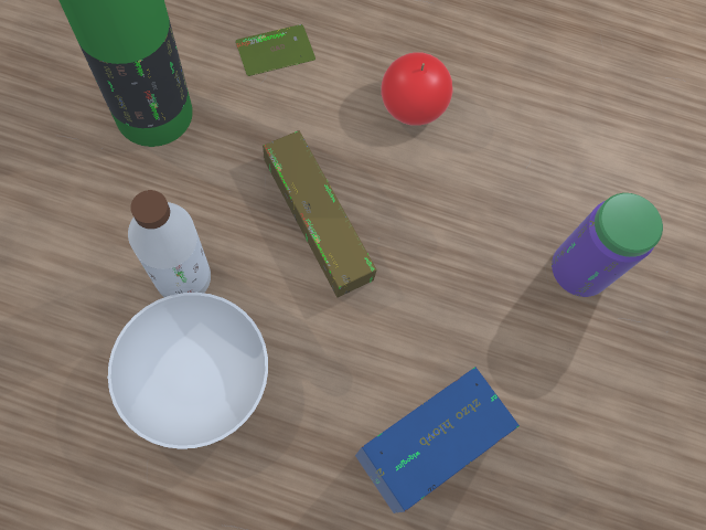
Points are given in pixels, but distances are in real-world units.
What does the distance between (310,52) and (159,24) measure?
0.249m

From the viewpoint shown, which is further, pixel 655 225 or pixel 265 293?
pixel 265 293

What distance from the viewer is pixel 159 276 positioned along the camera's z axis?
671 mm

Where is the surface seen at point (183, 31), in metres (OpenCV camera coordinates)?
(-0.205, -0.282, 0.865)

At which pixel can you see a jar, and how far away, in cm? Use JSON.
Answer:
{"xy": [607, 244], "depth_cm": 66.6}

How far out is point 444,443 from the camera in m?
0.637

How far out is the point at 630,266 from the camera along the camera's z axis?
0.690 m

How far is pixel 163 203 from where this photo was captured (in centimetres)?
59.4

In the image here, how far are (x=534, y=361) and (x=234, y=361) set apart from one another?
313 millimetres

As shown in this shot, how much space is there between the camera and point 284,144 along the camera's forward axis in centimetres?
78.1

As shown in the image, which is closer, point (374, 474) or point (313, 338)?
point (374, 474)

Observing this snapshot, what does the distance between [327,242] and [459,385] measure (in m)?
0.204

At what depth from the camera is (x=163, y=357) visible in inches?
28.54

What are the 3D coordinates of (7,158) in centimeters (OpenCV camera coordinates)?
(-38.3, -11.8, 79.3)

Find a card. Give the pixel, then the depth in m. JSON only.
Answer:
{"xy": [275, 50], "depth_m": 0.864}

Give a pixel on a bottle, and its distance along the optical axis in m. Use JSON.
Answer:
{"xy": [168, 245], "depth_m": 0.622}

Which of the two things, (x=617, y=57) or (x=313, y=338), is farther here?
(x=617, y=57)

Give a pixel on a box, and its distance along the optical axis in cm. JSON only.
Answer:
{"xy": [319, 213], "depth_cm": 75.6}

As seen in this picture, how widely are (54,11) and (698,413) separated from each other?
863 mm

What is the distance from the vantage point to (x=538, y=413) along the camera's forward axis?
2.411ft

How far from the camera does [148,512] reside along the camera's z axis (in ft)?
2.224
